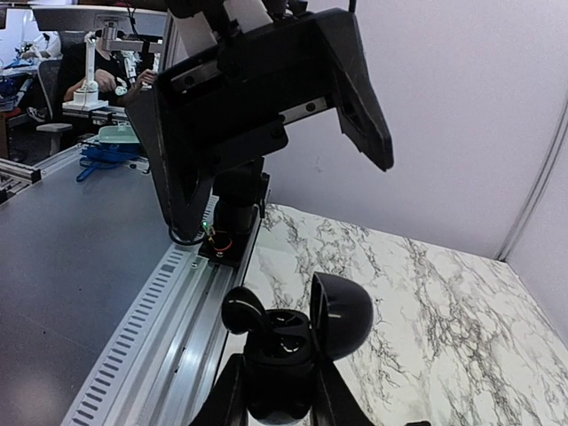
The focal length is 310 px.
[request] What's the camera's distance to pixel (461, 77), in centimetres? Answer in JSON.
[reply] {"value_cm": 58.0}
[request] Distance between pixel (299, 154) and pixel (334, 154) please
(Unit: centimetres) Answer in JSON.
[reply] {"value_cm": 8.1}
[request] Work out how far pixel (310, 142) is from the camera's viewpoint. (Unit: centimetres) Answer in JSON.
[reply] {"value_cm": 68.8}
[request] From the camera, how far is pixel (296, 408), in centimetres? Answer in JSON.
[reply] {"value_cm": 7.1}
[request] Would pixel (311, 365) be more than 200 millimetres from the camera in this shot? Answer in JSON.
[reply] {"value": false}
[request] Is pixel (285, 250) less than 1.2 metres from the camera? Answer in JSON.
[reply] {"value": true}
